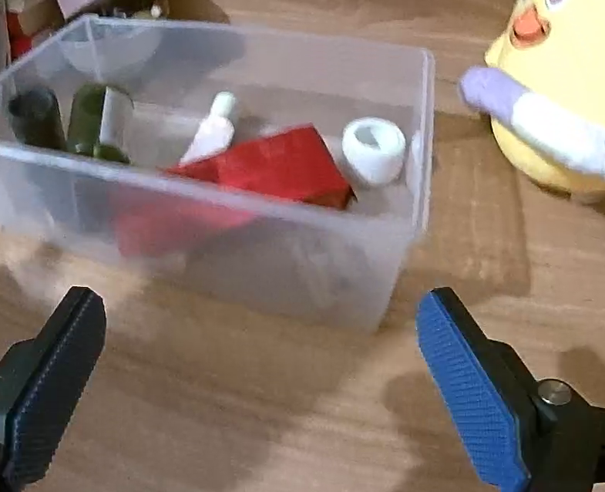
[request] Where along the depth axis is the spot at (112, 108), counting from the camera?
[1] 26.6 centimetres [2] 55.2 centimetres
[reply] 1
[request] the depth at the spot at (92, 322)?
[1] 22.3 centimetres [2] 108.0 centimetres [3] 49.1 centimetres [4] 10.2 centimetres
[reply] 4
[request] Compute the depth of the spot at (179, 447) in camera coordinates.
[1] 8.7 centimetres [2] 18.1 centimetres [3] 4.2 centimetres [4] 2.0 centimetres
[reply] 2
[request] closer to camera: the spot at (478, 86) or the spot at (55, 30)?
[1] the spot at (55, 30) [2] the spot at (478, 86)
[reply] 2
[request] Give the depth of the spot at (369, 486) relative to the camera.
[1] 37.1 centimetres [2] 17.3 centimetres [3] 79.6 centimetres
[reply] 2
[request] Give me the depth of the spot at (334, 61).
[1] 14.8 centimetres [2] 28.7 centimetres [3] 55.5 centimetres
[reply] 2
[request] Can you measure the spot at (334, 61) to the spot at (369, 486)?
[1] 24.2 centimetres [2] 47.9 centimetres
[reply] 1
